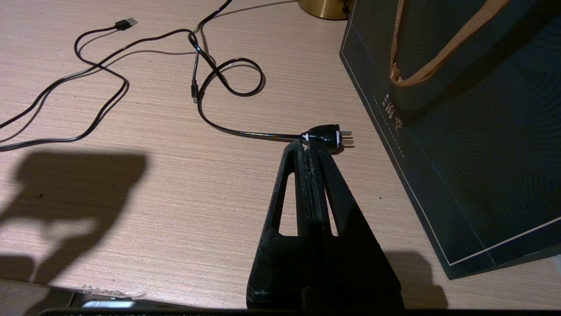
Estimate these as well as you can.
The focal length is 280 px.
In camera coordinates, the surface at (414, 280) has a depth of 0.262 m.
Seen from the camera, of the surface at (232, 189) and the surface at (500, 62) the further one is the surface at (232, 189).
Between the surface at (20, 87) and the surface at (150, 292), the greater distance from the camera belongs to the surface at (20, 87).
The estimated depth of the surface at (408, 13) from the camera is 0.255 m.
